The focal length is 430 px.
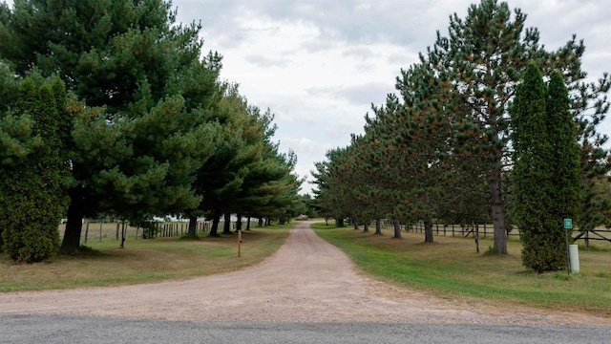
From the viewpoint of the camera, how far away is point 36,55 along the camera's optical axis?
1477 centimetres

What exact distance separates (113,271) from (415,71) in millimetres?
17171

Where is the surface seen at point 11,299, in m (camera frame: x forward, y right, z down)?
(8.15, -5.57, 2.42)

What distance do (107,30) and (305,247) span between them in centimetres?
1465

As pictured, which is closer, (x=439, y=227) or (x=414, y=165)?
(x=414, y=165)

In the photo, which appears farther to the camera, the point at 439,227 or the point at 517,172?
the point at 439,227

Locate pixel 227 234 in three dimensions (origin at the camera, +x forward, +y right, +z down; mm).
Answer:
(38969, -7065, 5678)

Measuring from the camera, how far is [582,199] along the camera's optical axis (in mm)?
14211

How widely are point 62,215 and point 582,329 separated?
13.1 m

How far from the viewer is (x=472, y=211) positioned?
2441cm

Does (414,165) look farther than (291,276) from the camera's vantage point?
Yes

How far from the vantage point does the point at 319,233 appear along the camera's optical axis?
46.0m

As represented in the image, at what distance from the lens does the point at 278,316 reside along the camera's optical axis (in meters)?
6.81

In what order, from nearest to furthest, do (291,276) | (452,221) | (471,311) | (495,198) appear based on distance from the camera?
(471,311) < (291,276) < (495,198) < (452,221)

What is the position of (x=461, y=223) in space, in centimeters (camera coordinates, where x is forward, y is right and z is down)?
(2748, 1000, 327)

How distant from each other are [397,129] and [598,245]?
15006 mm

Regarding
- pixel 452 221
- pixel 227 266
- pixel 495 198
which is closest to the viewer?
pixel 227 266

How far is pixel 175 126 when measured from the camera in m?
14.2

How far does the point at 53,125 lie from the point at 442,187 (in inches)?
565

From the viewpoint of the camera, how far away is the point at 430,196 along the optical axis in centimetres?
1894

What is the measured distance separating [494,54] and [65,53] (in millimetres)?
15907

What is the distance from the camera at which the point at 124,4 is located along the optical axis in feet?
48.7

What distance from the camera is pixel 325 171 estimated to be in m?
56.5
